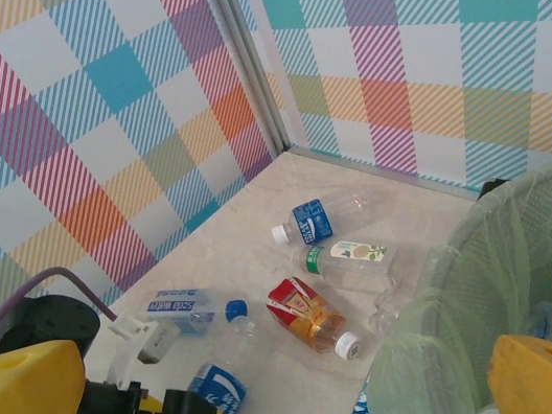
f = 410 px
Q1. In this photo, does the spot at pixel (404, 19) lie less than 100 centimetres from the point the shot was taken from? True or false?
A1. true

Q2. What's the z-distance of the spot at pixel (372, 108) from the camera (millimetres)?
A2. It's roughly 703 millimetres from the lens.

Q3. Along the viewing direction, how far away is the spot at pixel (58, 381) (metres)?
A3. About 0.084 metres.

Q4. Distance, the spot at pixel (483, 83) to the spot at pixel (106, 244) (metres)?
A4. 0.660 metres or so.

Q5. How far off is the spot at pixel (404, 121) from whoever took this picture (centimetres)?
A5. 67.4 centimetres, roughly.

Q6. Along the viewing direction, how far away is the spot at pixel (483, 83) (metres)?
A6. Its depth is about 0.538 metres.

